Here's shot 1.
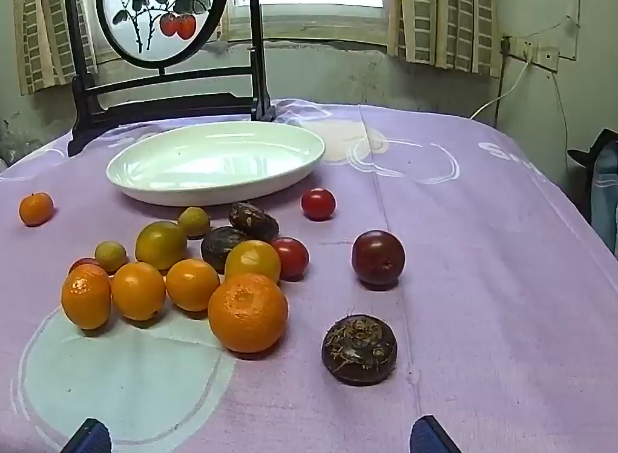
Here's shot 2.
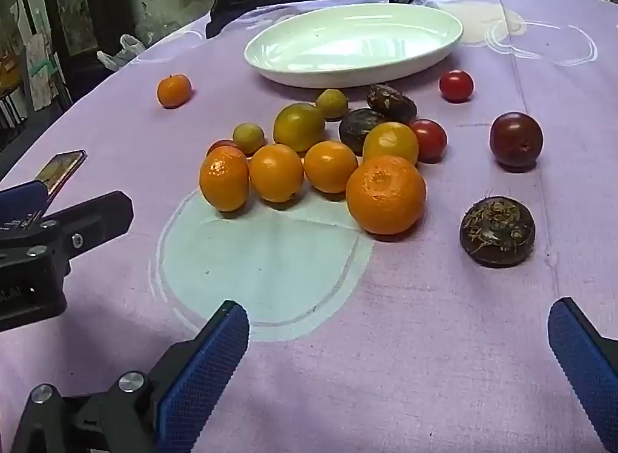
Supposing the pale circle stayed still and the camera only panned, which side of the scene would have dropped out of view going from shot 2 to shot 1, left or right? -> Left.
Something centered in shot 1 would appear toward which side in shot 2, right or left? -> Right.
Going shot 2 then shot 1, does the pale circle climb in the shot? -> No.
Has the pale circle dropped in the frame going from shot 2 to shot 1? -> Yes.
